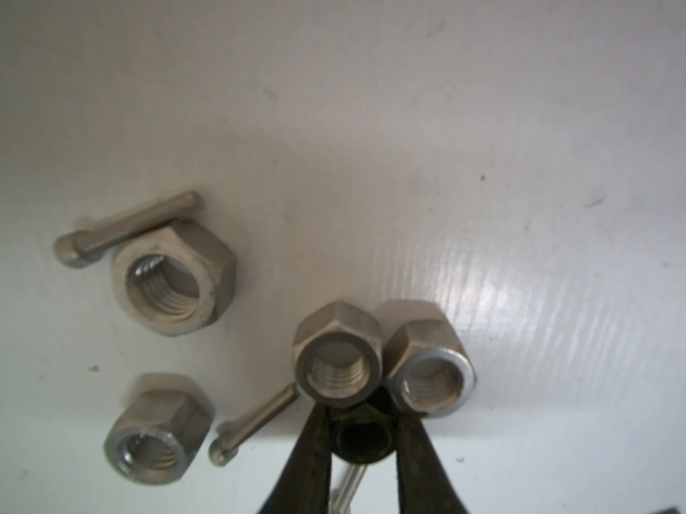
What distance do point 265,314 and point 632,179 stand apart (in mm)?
104

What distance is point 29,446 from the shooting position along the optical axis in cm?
10.5

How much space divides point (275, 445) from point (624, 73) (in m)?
0.140

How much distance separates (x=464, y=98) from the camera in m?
0.064

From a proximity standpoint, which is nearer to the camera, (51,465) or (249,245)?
(249,245)

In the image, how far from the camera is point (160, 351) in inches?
3.59

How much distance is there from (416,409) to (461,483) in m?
0.054

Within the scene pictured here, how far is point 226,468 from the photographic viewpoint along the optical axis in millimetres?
106

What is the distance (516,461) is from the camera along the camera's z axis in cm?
10.1

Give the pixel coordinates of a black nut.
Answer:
[362, 438]

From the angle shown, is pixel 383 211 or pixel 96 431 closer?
pixel 383 211

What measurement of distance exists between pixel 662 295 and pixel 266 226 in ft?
0.378

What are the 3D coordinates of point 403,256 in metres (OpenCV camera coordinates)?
(0.017, 0.000, 0.078)

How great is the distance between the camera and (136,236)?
7.8cm

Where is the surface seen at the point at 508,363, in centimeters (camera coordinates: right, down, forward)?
(5.3, 3.2, 8.7)

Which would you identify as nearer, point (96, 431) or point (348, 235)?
point (348, 235)

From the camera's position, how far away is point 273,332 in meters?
0.088

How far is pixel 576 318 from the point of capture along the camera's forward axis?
0.265ft
